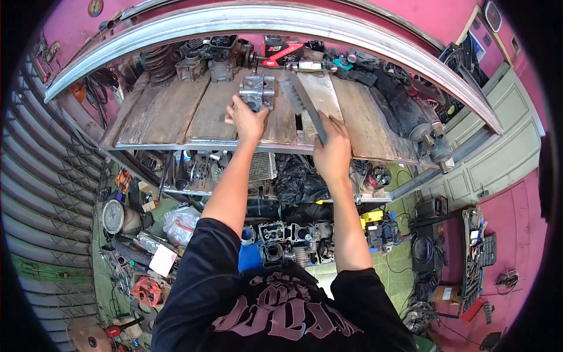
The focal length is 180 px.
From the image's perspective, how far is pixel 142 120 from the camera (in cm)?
51.6

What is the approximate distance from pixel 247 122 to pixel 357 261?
424 mm

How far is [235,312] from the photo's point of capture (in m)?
0.240

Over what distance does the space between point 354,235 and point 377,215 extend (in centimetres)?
77.1

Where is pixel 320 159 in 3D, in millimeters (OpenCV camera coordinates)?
(86, -35, 350)

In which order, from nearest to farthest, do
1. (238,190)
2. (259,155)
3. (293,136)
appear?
(238,190) → (293,136) → (259,155)

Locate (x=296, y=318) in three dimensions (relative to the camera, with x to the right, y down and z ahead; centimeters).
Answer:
(3.3, 23.2, 22.7)

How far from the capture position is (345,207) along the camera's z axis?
345mm

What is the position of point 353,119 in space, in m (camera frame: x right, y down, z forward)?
(0.279, -0.207, 0.591)

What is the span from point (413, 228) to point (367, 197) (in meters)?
1.006

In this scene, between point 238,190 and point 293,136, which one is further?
point 293,136

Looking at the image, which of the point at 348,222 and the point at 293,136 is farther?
the point at 293,136

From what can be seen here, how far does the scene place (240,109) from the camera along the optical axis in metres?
0.449

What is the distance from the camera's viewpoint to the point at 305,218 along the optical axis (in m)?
1.330

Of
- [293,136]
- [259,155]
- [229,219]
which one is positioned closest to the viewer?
[229,219]

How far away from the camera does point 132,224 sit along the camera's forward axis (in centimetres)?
122.9

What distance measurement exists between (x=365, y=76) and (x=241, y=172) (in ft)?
2.287

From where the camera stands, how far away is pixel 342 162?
33.7 cm

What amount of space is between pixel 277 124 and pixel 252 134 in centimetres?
13.4

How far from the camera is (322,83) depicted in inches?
25.66

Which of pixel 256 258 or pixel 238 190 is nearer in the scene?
pixel 238 190

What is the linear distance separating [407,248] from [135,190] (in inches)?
113.41

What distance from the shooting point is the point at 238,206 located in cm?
36.4
